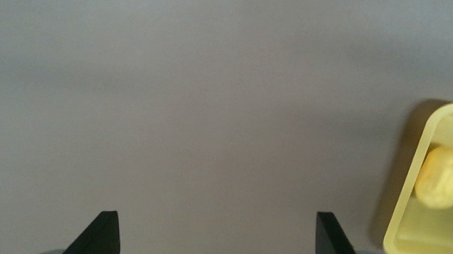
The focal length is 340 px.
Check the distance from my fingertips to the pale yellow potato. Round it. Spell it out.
Forty centimetres
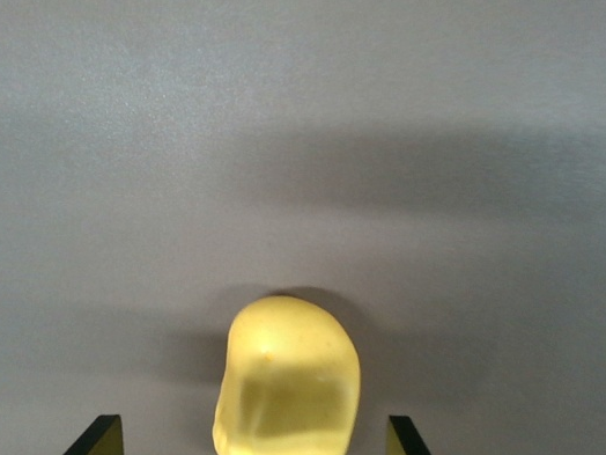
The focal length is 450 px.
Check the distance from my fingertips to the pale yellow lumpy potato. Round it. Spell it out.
Two centimetres
